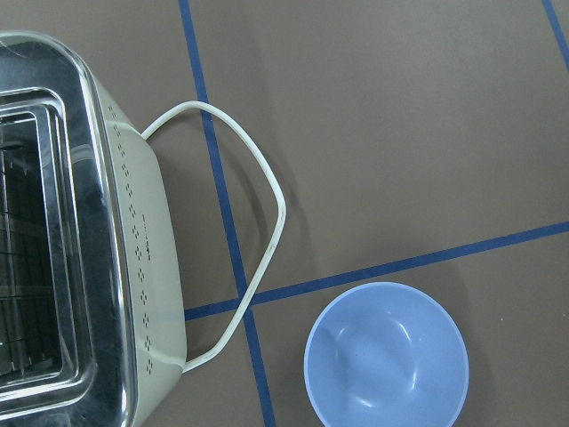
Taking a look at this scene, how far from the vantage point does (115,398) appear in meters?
0.216

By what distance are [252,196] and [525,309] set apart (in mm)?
296

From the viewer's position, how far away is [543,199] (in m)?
0.429

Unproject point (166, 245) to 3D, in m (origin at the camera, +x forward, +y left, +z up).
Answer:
(0.341, 0.098, -0.025)

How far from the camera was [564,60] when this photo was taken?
454 millimetres

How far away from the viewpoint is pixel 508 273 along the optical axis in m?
0.416

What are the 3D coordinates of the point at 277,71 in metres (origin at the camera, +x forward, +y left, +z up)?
(0.438, 0.007, 0.152)

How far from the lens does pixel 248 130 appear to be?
427 millimetres

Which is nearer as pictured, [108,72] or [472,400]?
[472,400]

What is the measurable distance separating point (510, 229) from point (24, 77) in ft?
1.426

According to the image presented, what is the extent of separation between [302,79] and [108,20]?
216 mm

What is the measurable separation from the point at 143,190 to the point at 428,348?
0.944 ft

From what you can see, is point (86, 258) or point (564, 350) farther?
point (564, 350)

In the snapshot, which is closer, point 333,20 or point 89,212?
point 89,212

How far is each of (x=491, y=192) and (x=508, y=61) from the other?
0.150 metres

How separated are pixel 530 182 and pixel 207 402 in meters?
0.392

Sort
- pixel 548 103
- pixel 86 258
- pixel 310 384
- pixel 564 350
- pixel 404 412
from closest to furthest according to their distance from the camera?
pixel 86 258 → pixel 310 384 → pixel 404 412 → pixel 564 350 → pixel 548 103

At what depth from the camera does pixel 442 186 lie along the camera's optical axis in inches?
16.79

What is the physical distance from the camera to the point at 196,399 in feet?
1.264

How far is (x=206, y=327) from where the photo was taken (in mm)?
395

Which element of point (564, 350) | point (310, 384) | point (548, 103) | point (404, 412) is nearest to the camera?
point (310, 384)

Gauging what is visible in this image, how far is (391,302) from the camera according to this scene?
15.09 inches

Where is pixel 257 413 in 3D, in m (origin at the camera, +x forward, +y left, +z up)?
(0.387, 0.026, -0.186)
